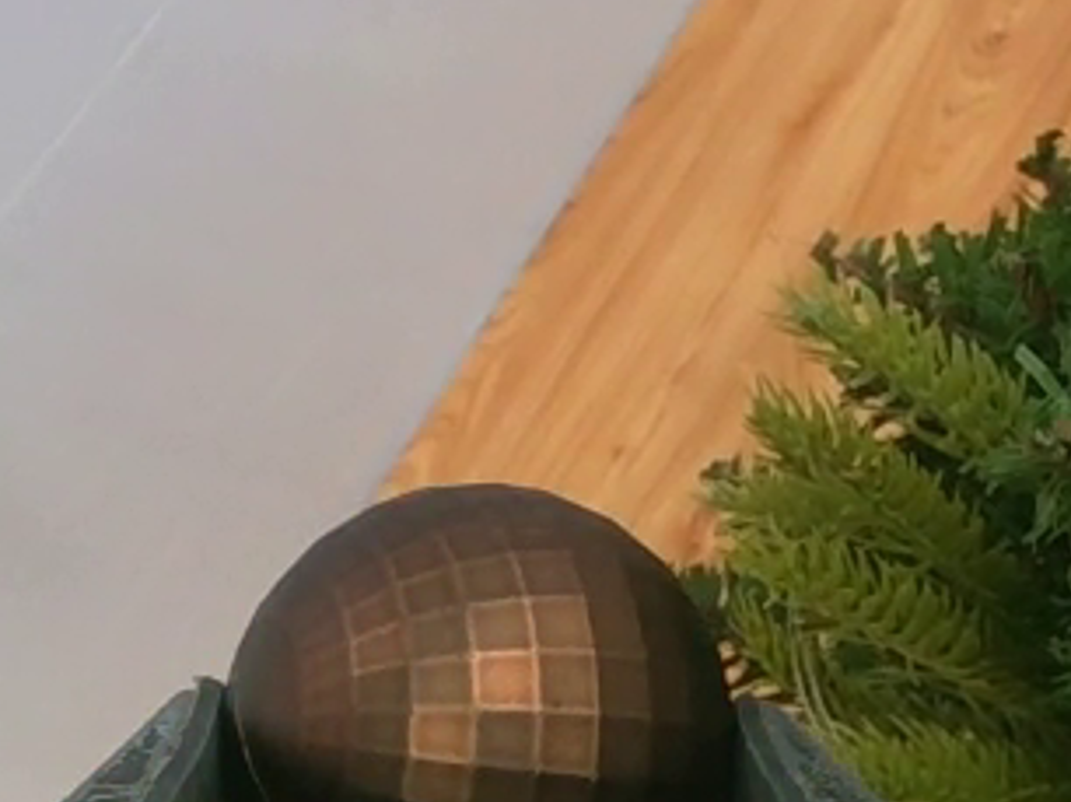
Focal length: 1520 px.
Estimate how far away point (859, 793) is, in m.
0.118
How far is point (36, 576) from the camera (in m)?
0.534
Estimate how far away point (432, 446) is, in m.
0.675
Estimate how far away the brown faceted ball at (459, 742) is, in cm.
13.5
